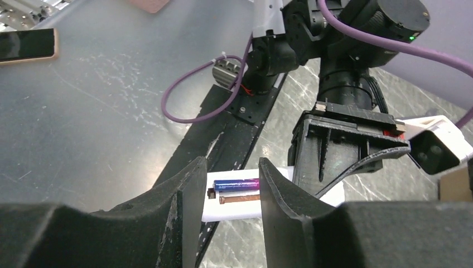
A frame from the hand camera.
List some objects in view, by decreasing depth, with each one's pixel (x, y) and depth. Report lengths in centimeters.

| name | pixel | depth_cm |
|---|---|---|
| cardboard box | [454, 186] | 47.5 |
| black smartphone | [19, 46] | 45.3 |
| blue cylindrical battery | [252, 184] | 21.9 |
| brown cylindrical rod | [222, 200] | 21.8 |
| white plastic tray | [213, 211] | 21.6 |

